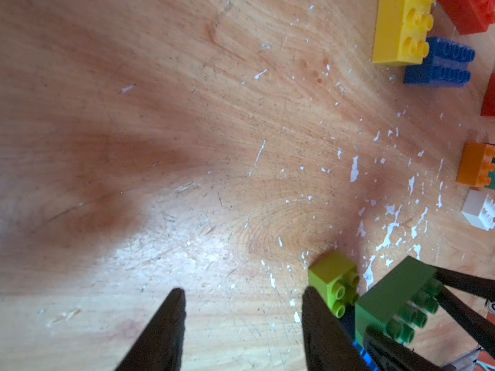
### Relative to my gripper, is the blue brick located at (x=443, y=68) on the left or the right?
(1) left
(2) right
(2) right

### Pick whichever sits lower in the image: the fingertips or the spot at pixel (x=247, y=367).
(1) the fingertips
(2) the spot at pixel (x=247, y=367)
(2) the spot at pixel (x=247, y=367)

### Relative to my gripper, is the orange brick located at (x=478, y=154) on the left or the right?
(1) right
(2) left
(1) right

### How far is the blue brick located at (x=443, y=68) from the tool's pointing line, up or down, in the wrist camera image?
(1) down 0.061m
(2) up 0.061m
(2) up 0.061m

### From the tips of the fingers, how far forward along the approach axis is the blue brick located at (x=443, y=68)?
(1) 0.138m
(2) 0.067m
(1) 0.138m

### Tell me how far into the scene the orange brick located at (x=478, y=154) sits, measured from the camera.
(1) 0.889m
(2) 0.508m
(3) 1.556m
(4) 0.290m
(4) 0.290m

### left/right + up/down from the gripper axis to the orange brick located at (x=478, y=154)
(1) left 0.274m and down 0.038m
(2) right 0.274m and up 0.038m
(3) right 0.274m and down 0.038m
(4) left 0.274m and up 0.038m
(3) right 0.274m and down 0.038m

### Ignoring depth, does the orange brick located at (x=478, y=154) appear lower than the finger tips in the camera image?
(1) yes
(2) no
(2) no

